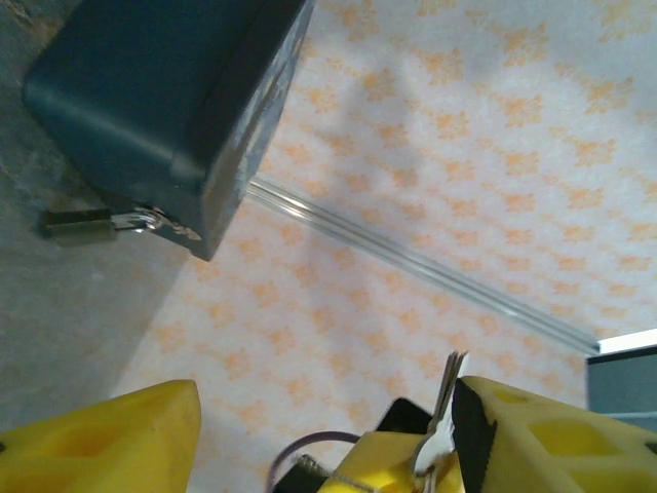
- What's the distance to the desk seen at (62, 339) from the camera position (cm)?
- 29.8cm
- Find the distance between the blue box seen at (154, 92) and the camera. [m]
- 0.154m
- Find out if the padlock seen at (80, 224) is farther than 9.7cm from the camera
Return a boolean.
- true
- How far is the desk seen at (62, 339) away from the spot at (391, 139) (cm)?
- 52.0cm
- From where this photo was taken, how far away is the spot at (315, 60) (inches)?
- 22.2in
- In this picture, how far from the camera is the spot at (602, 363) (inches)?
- 42.4in
